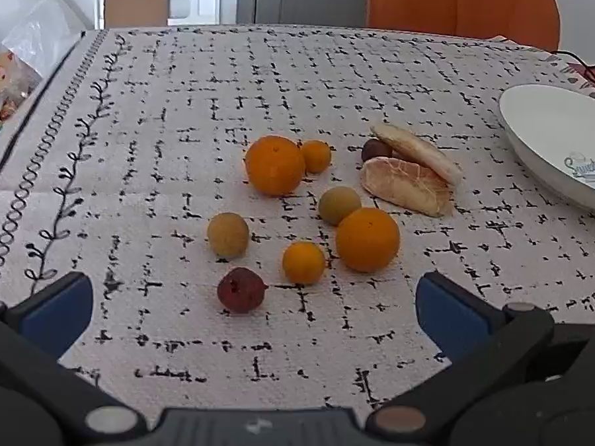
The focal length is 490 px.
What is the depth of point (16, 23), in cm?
176.2
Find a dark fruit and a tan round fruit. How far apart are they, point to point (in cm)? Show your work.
Dark fruit: at (241, 292), depth ≈ 25.2 cm
Tan round fruit: at (336, 203), depth ≈ 32.0 cm
Gap in the image plane ≈ 7.3 cm
Depth gap = 32.0 − 25.2 = 6.8 cm
Straight-line distance = √(gap in the image plane² + depth gap²) = √(7.3² + 6.8²) = 10.0 cm
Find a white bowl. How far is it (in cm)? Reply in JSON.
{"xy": [586, 149], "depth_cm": 42.2}
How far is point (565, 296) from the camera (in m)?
0.27
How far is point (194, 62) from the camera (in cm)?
53.2
